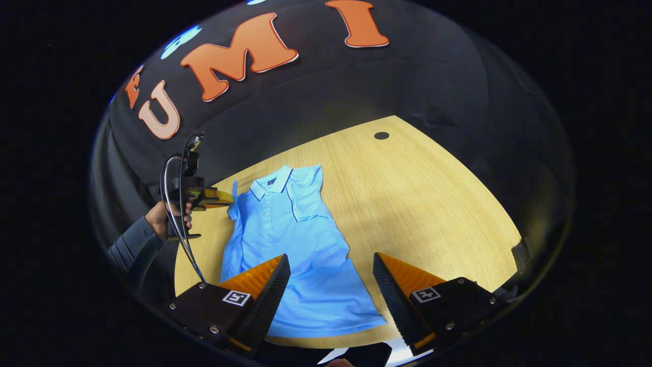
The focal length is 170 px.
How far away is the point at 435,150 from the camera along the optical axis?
39.6 cm

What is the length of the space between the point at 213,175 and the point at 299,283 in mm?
689

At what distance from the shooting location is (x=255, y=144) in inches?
23.16

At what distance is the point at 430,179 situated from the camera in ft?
1.11

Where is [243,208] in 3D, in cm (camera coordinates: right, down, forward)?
(-26.6, 7.6, 47.1)

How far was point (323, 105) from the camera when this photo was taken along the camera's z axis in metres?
0.51

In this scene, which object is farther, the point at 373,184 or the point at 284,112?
the point at 284,112

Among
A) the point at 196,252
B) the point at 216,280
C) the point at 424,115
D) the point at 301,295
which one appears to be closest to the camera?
the point at 301,295

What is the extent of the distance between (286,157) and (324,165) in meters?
0.20

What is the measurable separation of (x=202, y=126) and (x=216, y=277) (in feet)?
1.96

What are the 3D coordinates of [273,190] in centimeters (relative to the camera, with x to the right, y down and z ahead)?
(-16.2, 1.1, 48.1)

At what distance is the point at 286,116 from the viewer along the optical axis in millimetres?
518

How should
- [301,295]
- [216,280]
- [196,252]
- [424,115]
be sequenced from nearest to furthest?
[301,295] → [216,280] → [196,252] → [424,115]

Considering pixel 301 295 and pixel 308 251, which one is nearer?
pixel 301 295

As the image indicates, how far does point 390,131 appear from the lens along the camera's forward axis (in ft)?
1.75

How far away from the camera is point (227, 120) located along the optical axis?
461 mm

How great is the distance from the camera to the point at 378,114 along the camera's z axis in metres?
0.57

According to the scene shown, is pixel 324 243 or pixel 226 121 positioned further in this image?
pixel 226 121

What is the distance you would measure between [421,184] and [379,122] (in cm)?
39.9

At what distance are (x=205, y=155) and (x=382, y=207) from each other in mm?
720

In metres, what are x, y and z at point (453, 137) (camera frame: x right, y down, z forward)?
(0.559, -0.252, 0.520)

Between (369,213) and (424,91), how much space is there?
1.985 ft

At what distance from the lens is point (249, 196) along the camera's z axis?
0.50m
